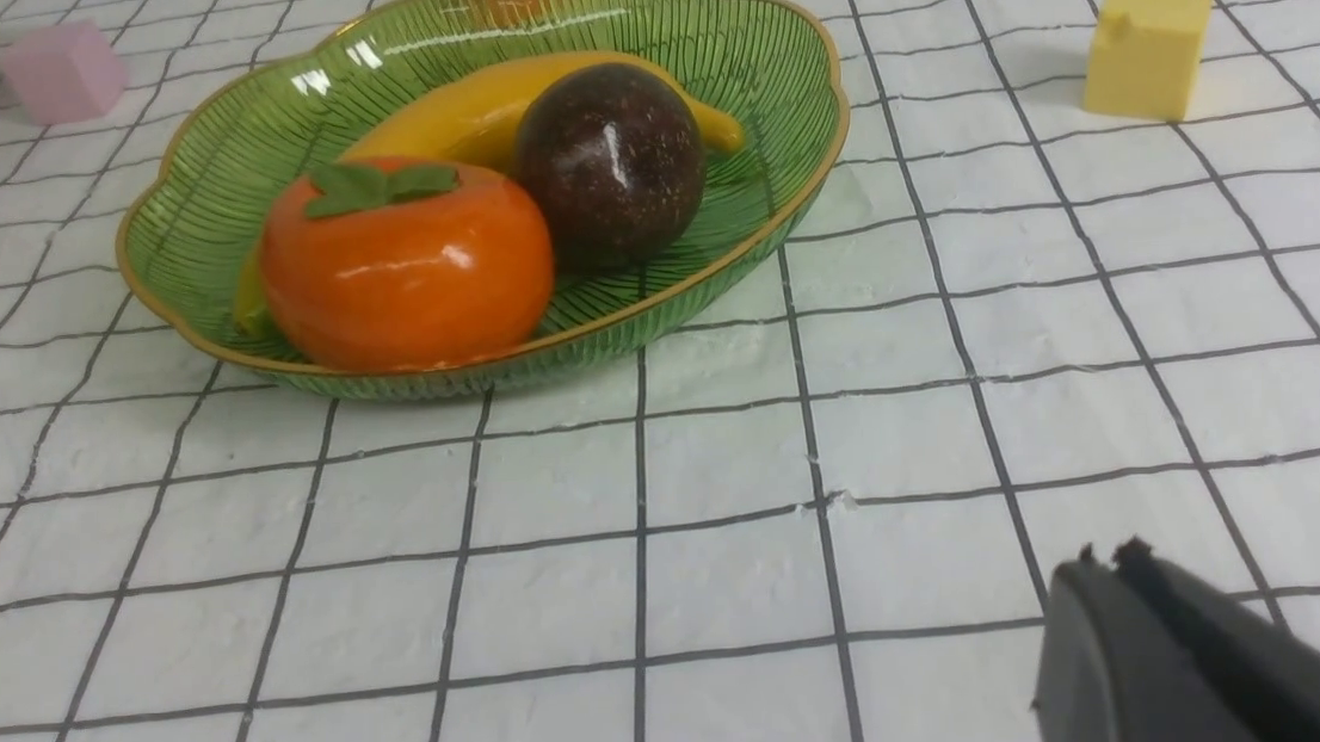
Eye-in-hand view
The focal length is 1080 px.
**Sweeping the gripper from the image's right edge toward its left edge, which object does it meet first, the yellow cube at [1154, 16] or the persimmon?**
The yellow cube

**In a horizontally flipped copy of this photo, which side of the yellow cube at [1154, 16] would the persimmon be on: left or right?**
Right

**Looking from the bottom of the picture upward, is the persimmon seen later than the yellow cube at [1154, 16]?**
No

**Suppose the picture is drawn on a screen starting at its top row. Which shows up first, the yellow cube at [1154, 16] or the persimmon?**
The yellow cube

